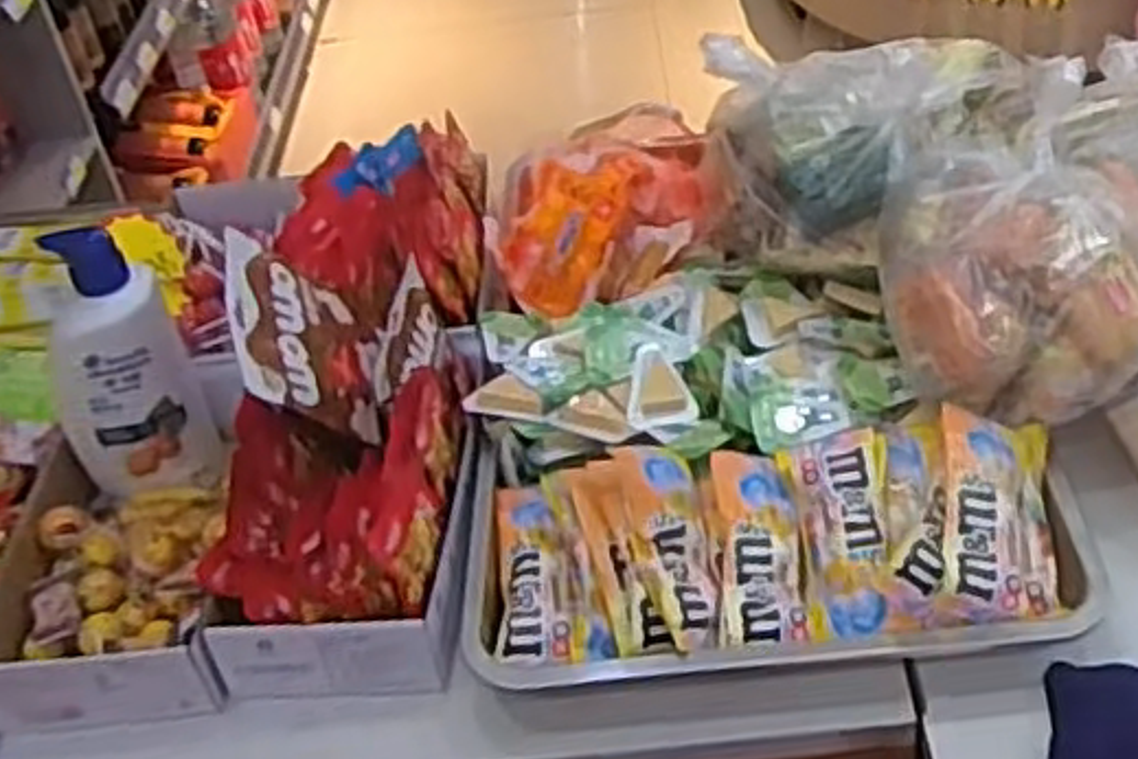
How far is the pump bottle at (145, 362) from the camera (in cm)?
88.9
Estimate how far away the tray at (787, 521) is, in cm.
88.7
